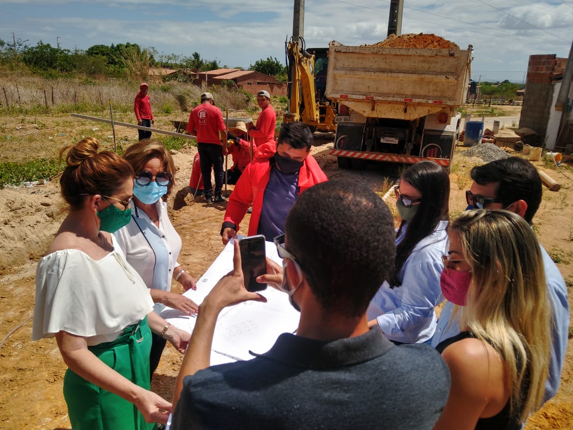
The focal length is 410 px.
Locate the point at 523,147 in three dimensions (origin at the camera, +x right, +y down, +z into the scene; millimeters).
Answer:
(8904, -2543, 15366)

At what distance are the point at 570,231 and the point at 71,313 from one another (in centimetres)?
817

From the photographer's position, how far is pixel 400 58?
8441 mm

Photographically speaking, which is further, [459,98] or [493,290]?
[459,98]

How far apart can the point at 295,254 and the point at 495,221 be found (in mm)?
867

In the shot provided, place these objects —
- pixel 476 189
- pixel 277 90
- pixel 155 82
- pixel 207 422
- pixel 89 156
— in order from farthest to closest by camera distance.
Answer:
1. pixel 277 90
2. pixel 155 82
3. pixel 476 189
4. pixel 89 156
5. pixel 207 422

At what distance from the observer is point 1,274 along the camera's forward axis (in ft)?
17.0

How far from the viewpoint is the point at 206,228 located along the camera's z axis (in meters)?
6.96

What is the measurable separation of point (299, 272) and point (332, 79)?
8.79m

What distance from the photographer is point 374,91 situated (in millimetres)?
8925

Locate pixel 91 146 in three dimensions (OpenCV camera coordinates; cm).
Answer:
(-93, -33, 193)

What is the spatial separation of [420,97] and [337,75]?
73.1 inches

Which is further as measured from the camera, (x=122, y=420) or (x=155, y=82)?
(x=155, y=82)

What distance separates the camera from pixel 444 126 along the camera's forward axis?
927 centimetres

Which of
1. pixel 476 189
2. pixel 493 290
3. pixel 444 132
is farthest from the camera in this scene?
pixel 444 132

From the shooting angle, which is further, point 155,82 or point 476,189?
point 155,82

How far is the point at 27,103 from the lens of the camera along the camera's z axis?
67.0ft

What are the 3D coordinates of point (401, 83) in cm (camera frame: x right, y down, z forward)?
(242, -279, 865)

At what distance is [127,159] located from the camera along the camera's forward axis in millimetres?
2637

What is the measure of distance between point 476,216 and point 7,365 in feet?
13.1

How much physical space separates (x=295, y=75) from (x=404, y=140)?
13.8ft

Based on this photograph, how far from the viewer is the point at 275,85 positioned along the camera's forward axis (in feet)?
149

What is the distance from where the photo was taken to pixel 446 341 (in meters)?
1.48
